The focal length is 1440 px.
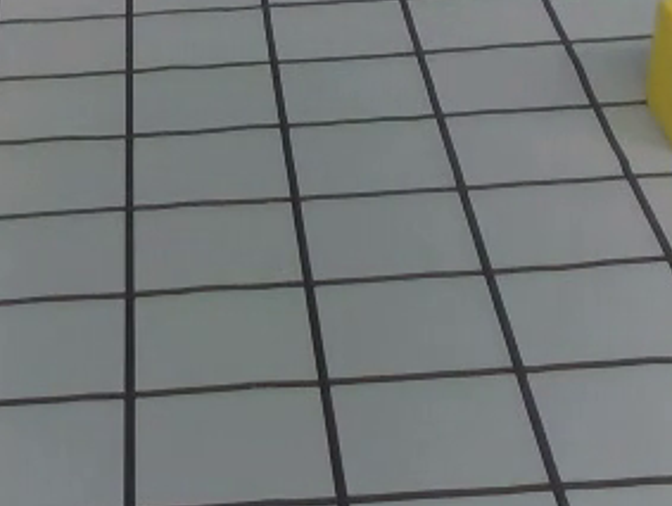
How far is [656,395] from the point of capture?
377mm

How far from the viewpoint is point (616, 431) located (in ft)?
1.202

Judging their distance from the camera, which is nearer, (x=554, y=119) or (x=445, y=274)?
(x=445, y=274)

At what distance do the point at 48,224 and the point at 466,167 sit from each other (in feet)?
0.437

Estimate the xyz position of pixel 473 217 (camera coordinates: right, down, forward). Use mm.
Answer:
(41, -11, 443)

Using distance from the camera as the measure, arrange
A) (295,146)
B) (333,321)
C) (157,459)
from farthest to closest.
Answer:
(295,146) → (333,321) → (157,459)

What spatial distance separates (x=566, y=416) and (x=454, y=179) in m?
0.113

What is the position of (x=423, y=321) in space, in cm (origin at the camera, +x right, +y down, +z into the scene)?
(2.4, 1.9, 40.1)

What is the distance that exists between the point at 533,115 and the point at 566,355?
12.6cm

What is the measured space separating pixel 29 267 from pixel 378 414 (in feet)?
0.391

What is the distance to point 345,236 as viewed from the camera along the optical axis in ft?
1.428

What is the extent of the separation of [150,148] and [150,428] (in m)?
0.138

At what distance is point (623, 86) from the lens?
1.665ft

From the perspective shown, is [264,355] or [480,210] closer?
[264,355]

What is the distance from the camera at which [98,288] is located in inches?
16.29

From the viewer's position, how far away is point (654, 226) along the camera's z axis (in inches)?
17.27

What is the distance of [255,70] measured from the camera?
51.9cm

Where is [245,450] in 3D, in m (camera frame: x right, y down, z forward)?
(-0.022, 0.049, 0.359)

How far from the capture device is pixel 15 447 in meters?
0.359

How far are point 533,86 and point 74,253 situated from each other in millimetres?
175

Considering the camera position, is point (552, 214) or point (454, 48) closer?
point (552, 214)

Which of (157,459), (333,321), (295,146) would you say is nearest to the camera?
(157,459)

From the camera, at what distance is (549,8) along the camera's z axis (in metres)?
0.556
